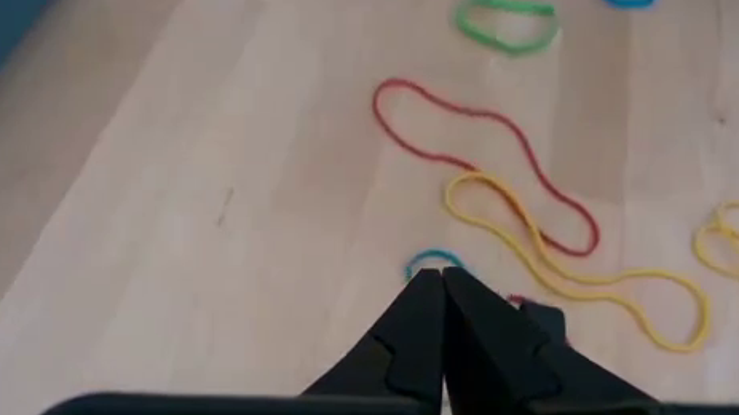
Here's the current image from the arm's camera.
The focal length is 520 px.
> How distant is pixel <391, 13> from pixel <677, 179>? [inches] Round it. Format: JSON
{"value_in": 8}
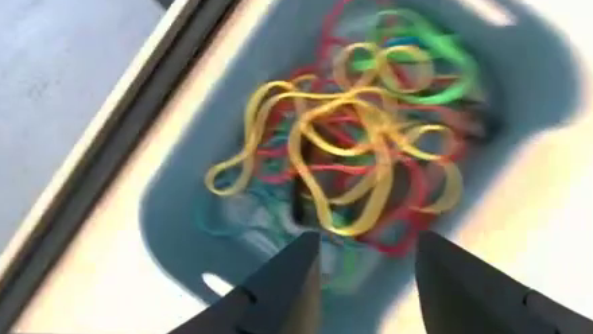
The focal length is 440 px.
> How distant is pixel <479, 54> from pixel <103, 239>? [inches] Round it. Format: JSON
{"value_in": 11}
